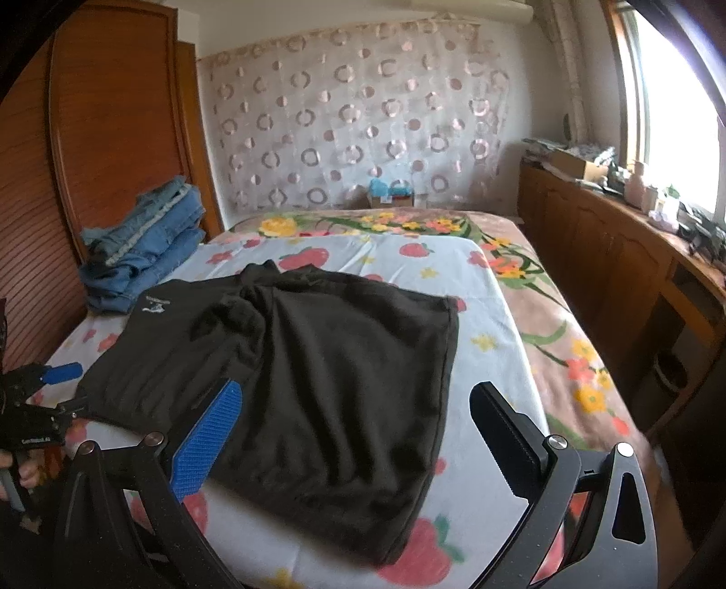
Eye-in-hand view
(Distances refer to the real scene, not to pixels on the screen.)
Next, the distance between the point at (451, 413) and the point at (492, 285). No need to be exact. approx. 197 millimeters
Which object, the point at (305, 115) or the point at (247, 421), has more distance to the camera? the point at (305, 115)
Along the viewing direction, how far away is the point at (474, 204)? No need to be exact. approx. 1900 millimeters
